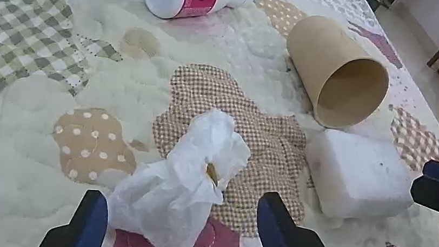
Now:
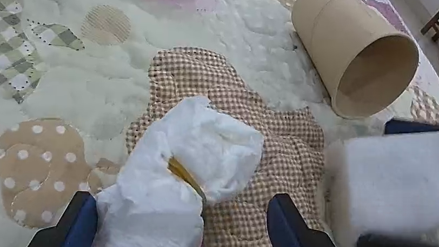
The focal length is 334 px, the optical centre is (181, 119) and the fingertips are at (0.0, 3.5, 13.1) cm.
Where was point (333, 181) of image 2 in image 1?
[313, 173]
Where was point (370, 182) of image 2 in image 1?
[338, 171]
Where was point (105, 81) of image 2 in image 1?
[137, 85]
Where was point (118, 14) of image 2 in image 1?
[149, 35]
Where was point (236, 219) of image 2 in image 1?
[232, 192]
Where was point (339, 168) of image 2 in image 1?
[316, 161]
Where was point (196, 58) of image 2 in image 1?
[207, 73]
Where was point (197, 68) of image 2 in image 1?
[208, 80]
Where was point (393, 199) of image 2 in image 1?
[359, 187]
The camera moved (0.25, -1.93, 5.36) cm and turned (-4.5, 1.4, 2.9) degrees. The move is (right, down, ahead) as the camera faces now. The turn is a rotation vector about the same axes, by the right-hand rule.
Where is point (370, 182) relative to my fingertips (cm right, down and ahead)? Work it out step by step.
In image 1: (338, 171)
Lens distortion: too large to triangulate
Estimated depth ≈ 14.8 cm
Right of the camera ≈ 9.6 cm
Down from the camera ≈ 3.2 cm
From the fingertips = (right, down, depth) − fingertips = (9.6, 3.2, 14.8) − (0.0, 3.5, 13.1) = (9.6, -0.3, 1.7) cm
Between the fingers? no
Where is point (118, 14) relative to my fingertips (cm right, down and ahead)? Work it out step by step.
In image 1: (149, 35)
Lens distortion: too large to triangulate
Estimated depth ≈ 18.4 cm
Right of the camera ≈ -3.7 cm
Down from the camera ≈ -6.1 cm
From the fingertips = (right, down, depth) − fingertips = (-3.7, -6.1, 18.4) − (0.0, 3.5, 13.1) = (-3.7, -9.6, 5.3) cm
Between the fingers? no
